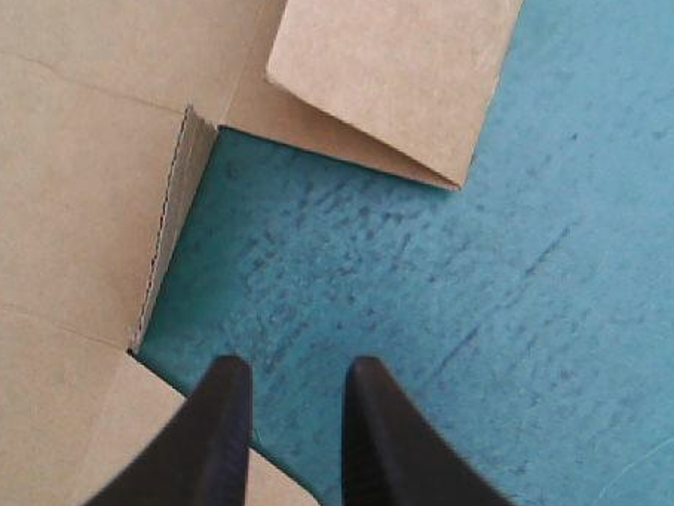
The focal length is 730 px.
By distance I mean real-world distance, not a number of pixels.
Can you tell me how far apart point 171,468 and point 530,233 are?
238mm

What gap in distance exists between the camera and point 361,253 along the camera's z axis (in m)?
0.300

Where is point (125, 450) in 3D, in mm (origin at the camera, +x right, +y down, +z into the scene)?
(-85, 79, 295)

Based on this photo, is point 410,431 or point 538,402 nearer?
point 410,431

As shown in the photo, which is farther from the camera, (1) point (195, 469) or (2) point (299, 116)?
(2) point (299, 116)

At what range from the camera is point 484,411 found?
295mm

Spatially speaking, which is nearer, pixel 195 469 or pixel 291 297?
pixel 195 469

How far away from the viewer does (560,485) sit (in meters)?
0.294

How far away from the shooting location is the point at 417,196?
302 millimetres

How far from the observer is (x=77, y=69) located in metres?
0.306

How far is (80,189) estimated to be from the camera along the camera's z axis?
11.88 inches

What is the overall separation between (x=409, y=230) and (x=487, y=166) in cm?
4.1

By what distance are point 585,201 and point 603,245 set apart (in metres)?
0.019

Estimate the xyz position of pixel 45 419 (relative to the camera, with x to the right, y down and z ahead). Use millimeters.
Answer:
(-119, 68, 296)

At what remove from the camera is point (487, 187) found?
302mm

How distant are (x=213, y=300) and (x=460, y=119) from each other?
12.4 cm

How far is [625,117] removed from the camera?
30.5cm

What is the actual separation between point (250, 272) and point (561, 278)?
0.124m

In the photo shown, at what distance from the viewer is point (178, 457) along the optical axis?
3.40 inches

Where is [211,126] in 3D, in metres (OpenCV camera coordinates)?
(-0.052, -0.052, 0.297)

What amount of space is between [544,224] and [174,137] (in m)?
0.155
